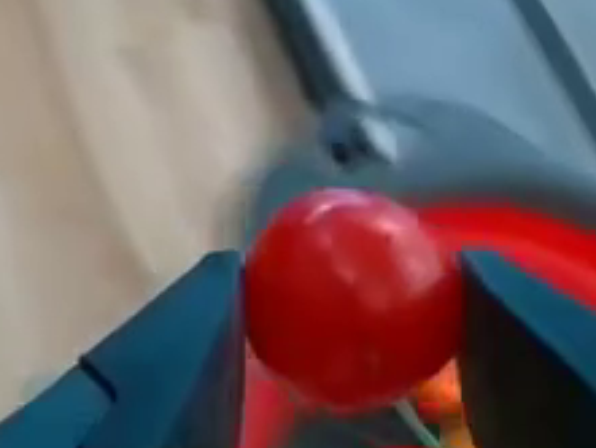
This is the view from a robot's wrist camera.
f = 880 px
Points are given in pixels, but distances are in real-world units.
Pixel (x=244, y=98) and pixel (x=117, y=236) are 113 millimeters apart.
The depth of pixel (x=411, y=58) is 1680 millimeters.
The 3D distance between pixel (x=120, y=209) and pixel (x=187, y=344) comes to 371 millimeters.
Going straight from pixel (x=238, y=79) to pixel (x=473, y=6) covers 1406 millimeters.
The photo places pixel (x=473, y=6) at a depth of 1796 millimeters.
The range from the camera to pixel (x=120, y=209) is 443 millimeters.
Between pixel (x=187, y=344) and pixel (x=238, y=79), the object deeper in the scene is pixel (x=238, y=79).
